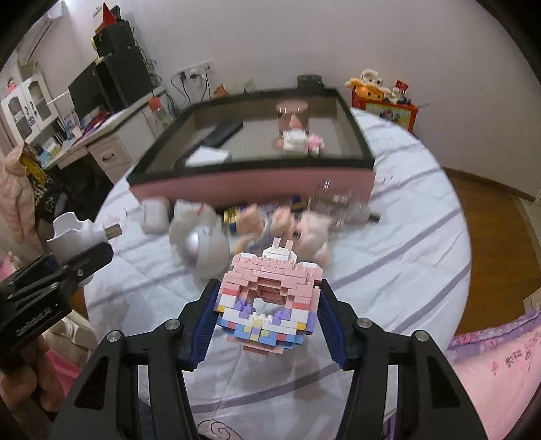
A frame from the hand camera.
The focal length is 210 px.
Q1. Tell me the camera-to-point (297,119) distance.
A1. 9.9 inches

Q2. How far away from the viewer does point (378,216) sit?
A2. 7.2 inches

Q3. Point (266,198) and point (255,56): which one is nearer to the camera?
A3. Point (266,198)

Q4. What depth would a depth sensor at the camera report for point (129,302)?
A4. 6.7 inches

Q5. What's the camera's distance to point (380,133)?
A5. 10.7 inches

